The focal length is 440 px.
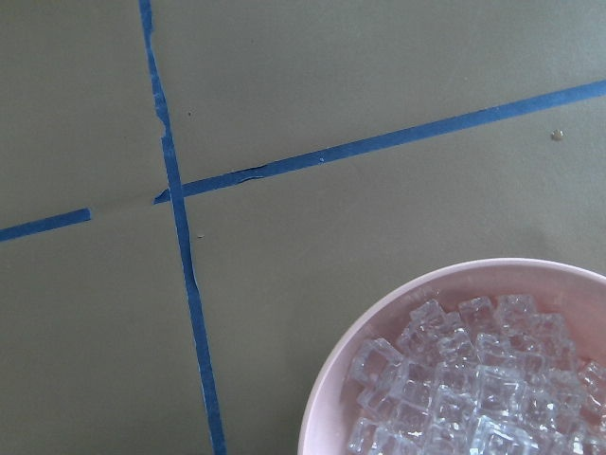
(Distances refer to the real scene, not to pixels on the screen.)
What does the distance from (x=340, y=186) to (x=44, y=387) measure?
0.904 feet

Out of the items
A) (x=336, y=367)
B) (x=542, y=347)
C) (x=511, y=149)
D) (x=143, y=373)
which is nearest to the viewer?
(x=336, y=367)

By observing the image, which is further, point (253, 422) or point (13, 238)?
point (13, 238)

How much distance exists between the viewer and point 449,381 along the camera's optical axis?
0.26 meters

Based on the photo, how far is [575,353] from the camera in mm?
256

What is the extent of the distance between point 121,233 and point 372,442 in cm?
23.4

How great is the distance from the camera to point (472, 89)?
0.32 m

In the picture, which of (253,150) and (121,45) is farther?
(121,45)

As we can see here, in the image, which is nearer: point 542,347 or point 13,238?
point 542,347

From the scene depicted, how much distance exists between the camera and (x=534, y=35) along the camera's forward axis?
0.31m

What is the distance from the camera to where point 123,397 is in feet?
1.08

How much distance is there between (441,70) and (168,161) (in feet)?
0.71

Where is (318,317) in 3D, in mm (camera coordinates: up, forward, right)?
(-65, 314, 10)

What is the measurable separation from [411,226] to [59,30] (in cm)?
33.0

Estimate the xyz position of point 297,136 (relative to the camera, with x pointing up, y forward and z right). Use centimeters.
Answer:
(6.8, 32.9, -0.5)

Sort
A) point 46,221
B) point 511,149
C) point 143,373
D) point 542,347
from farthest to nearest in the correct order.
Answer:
point 46,221 → point 143,373 → point 511,149 → point 542,347

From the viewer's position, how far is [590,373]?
9.98 inches

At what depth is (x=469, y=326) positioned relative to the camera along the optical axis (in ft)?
0.86

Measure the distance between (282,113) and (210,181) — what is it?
0.07 m

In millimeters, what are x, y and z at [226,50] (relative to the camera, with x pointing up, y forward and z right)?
(137, 343, -61)

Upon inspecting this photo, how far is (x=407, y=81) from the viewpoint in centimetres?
32.1

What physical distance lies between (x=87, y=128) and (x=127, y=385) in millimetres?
204

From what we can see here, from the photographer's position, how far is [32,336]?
0.34 meters
